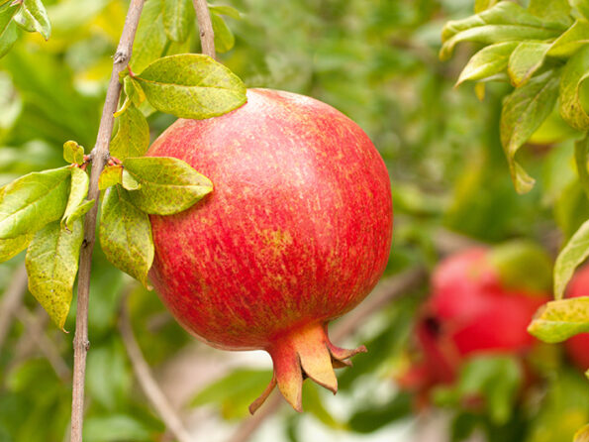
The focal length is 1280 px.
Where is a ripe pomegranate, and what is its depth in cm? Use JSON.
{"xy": [275, 232], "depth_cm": 40.3}
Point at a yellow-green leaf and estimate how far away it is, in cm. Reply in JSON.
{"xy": [53, 268], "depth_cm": 39.7}
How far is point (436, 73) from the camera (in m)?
0.958
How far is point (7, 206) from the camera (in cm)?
39.0
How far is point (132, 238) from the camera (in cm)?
40.5
